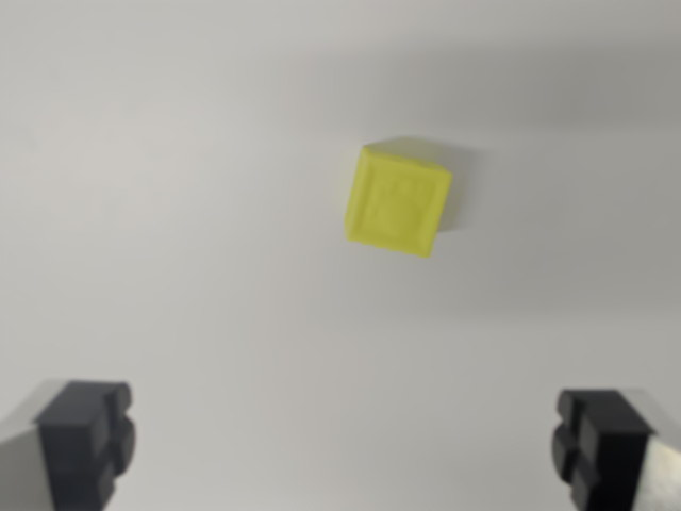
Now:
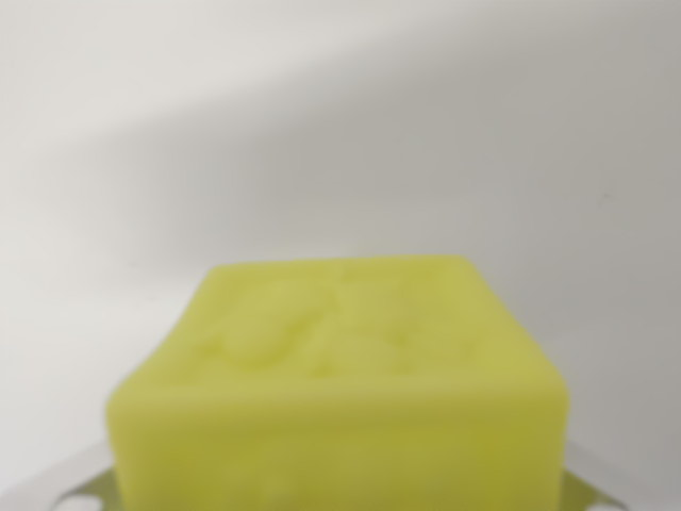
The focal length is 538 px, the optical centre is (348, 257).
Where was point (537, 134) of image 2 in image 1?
[480, 140]
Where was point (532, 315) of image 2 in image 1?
[461, 213]
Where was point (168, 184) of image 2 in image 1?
[336, 120]
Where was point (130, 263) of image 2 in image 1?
[309, 148]
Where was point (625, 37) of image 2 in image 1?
[519, 112]
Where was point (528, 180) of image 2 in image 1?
[473, 157]
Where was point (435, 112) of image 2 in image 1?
[446, 121]
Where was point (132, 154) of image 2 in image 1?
[326, 105]
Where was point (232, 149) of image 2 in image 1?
[365, 113]
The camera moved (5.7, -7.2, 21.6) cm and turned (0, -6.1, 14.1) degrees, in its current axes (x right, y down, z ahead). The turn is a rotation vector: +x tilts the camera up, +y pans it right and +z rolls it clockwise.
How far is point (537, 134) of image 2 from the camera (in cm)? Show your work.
Match in image 1: (480, 140)
Lens distortion: small
Without the rotation = (480, 140) rotated by (0, 6.1, -14.1) degrees = (508, 100)
Shift in y = 100 − 134 = -34 px
Pixels from centre = 100 − 257 = -157 px
Depth = (focal length × move down − pixels from centre × move ahead) / shift = (538 × (-7.2) − (-157) × 21.6) / (-34) = (-3873.6 − (-3391.2)) / (-34) = -482.4 / (-34) = 14.2 cm
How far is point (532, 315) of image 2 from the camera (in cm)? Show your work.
Match in image 1: (461, 213)
Lens distortion: small
Without the rotation = (461, 213) rotated by (0, 6.1, -14.1) degrees = (507, 178)
Shift in y = 178 − 315 = -137 px
Pixels from centre = 178 − 257 = -79 px
Depth = (focal length × move down − pixels from centre × move ahead) / shift = (538 × (-7.2) − (-79) × 21.6) / (-137) = (-3873.6 − (-1706.4)) / (-137) = -2167.2 / (-137) = 15.8 cm
